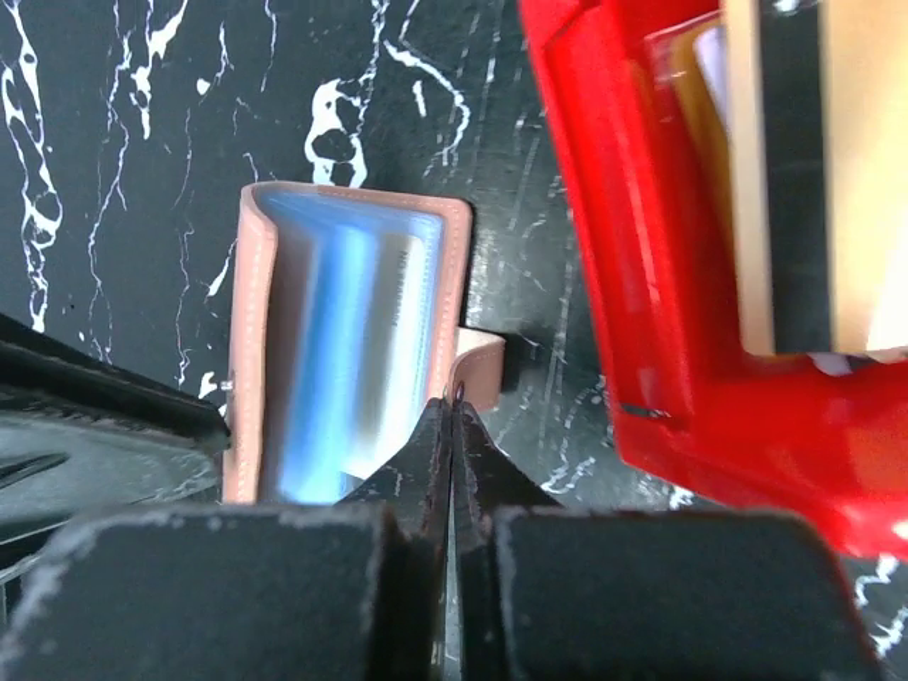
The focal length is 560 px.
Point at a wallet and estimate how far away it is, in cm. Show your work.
Pixel: (348, 336)
Endpoints: (230, 340), (502, 356)
Size in the image = √((502 - 230)² + (356 - 340)²) = 272 px
Real size ≈ 9.1 cm
Depth = focal length · real size / size in the image = 560 · 9.1 / 272 = 18.7 cm
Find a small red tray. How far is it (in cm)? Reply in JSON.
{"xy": [745, 432], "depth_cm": 12.2}
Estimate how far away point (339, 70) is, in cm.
18.6
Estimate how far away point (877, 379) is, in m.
0.126
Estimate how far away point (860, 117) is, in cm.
11.6
